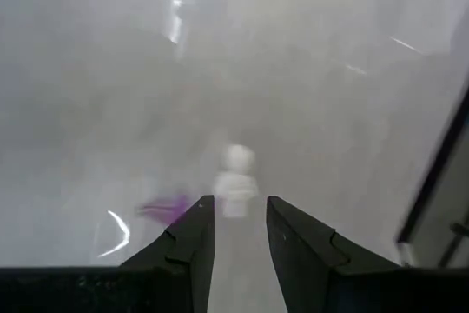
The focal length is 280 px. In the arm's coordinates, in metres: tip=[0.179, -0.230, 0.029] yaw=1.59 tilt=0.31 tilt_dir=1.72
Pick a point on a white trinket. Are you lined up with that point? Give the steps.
White trinket: at (236, 183)
Where the gripper would land: (214, 176)
Error right in the picture ~ 0.012 m
Error up in the picture ~ -0.005 m
Picture right, in the arm's axes = (cos(yaw), sin(yaw)) = (cos(1.59), sin(1.59)) = (-0.019, 1.000)
Picture up, in the arm's axes = (-sin(yaw), cos(yaw)) = (-1.000, -0.019)
Move = error right * picture right + error up * picture up = 0.012 * (-0.019, 1.000) + (-0.005) * (-1.000, -0.019) = (0.005, 0.012) m
New position = tip + move = (0.179, -0.230) + (0.005, 0.012) = (0.184, -0.218) m
Length of the move = sqrt(0.005**2 + 0.012**2) = 0.013 m
Lined up (within 0.02 m)? 0.013 < 0.02, so yes
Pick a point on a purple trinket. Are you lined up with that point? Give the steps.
Purple trinket: at (165, 209)
Where the gripper would land: (214, 176)
Error right in the picture ~ -0.025 m
Error up in the picture ~ -0.015 m
Picture right, in the arm's axes = (cos(yaw), sin(yaw)) = (cos(1.59), sin(1.59)) = (-0.019, 1.000)
Picture up, in the arm's axes = (-sin(yaw), cos(yaw)) = (-1.000, -0.019)
Move = error right * picture right + error up * picture up = -0.025 * (-0.019, 1.000) + (-0.015) * (-1.000, -0.019) = (0.015, -0.025) m
New position = tip + move = (0.179, -0.230) + (0.015, -0.025) = (0.194, -0.255) m
Length of the move = sqrt(0.015**2 + (-0.025)**2) = 0.029 m
Lined up (within 0.02 m)? 0.029 >= 0.02, so no
